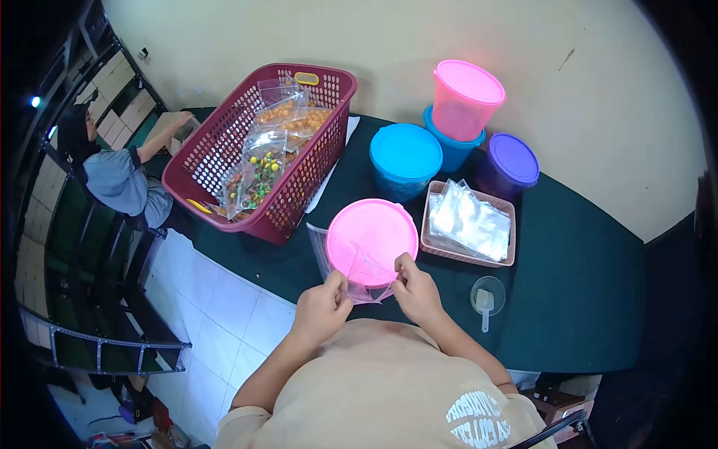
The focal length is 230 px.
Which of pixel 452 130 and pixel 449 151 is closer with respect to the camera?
pixel 452 130

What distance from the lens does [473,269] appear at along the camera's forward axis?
684mm

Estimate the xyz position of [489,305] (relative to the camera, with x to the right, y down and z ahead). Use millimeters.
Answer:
(383, 236, 591)

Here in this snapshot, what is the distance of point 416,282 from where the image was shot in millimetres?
357

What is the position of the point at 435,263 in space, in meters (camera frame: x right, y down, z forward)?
(0.248, 0.122, 0.751)

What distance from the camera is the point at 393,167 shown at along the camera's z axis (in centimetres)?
62.5

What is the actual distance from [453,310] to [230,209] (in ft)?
2.53

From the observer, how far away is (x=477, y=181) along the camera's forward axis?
30.57 inches

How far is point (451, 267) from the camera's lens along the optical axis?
72.2 cm

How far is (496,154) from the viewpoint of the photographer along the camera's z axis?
624mm

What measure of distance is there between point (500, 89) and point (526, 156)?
26.9 cm

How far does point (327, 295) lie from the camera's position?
1.075ft

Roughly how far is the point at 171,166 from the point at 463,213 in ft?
3.01

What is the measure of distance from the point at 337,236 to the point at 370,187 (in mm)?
294

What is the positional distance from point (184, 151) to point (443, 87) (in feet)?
2.62

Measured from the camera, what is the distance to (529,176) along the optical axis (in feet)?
1.96

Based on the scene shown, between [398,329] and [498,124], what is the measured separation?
0.78 m

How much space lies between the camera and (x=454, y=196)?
2.222ft

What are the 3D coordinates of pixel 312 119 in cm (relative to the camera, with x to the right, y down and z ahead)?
(-16.0, -34.3, 66.0)
